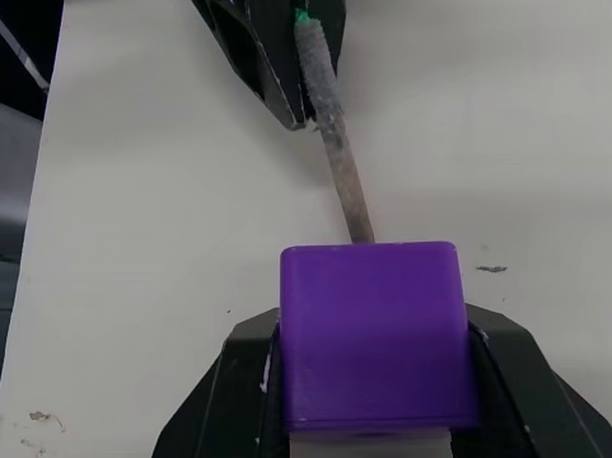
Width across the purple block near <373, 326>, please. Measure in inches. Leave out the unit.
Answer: 1.1
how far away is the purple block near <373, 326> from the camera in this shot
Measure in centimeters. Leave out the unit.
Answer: 7.5
